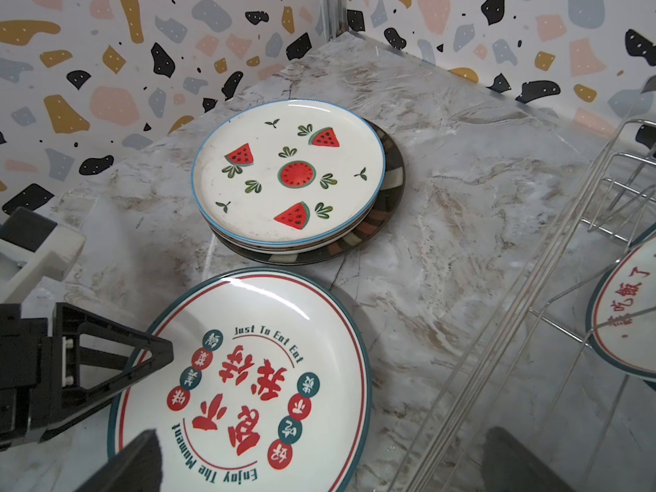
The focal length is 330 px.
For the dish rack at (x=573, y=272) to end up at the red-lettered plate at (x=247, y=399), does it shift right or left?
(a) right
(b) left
(b)
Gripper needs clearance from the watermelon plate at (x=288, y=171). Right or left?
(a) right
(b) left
(a)
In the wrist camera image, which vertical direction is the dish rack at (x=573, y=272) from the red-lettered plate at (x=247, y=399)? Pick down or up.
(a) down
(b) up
(b)
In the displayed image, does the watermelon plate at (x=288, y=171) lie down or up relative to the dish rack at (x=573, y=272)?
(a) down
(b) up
(b)
